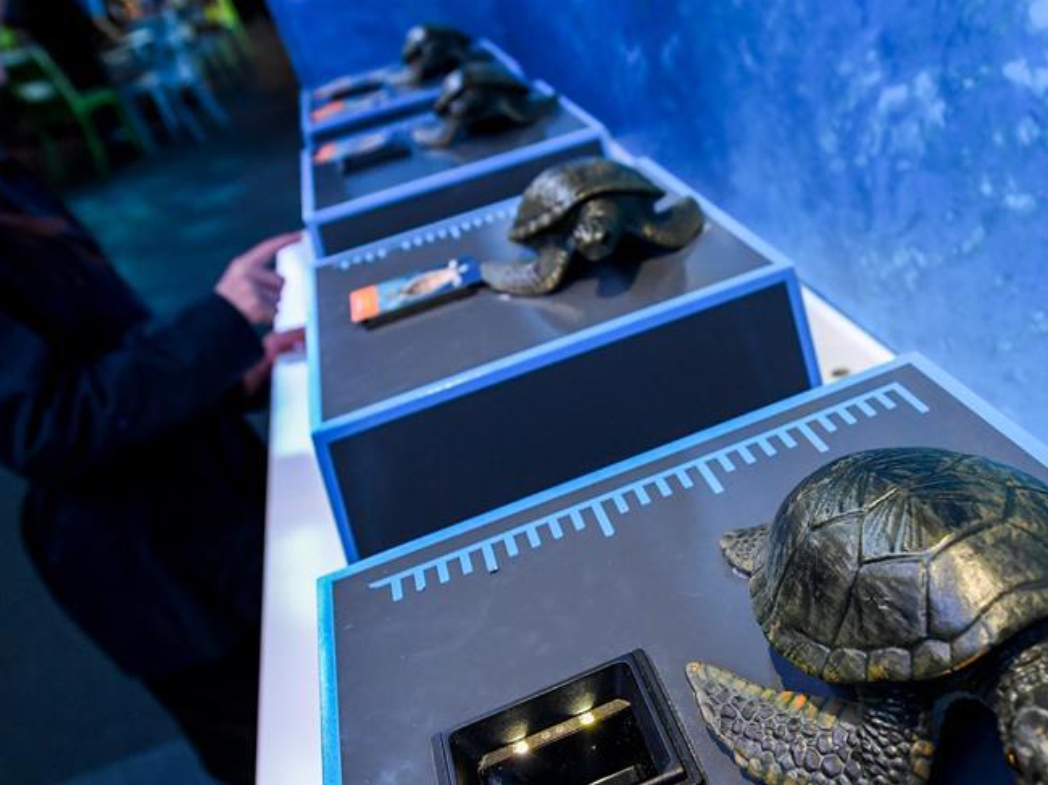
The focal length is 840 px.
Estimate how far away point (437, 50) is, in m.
2.166
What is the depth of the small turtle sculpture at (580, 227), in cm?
106.6
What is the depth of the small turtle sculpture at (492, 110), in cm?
170.6
